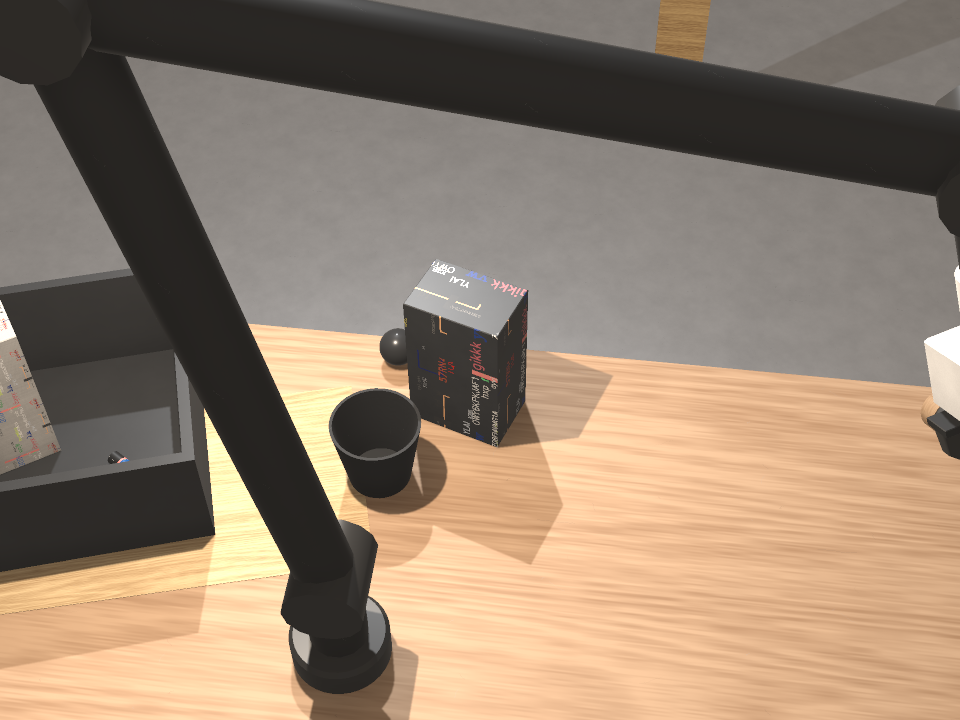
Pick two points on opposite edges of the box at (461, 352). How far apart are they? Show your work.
Physical size ≈ 11.9 cm
Opposite edges: (406, 351), (526, 354)
Apparent size = √((526 − 406)² + (354 − 351)²) = 120 px
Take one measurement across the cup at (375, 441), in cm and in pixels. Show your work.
Physical size ≈ 10.6 cm
Opposite edges: (375, 388), (375, 497)
Apparent size = 497 − 388 = 109 px
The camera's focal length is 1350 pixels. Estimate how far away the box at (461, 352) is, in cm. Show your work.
Depth = focal length × physical size / apparent size = 1350 × 11.9 / 120 = 133.9 cm
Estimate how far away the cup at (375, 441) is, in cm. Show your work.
Depth = focal length × physical size / apparent size = 1350 × 10.6 / 109 = 131.3 cm
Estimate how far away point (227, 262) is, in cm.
275.7
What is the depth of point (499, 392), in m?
1.310
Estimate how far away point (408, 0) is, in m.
3.369
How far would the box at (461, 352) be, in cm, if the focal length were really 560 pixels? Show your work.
Depth = focal length × physical size / apparent size = 560 × 11.9 / 120 = 55.5 cm
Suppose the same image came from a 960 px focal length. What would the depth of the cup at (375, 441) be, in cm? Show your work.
Depth = focal length × physical size / apparent size = 960 × 10.6 / 109 = 93.4 cm
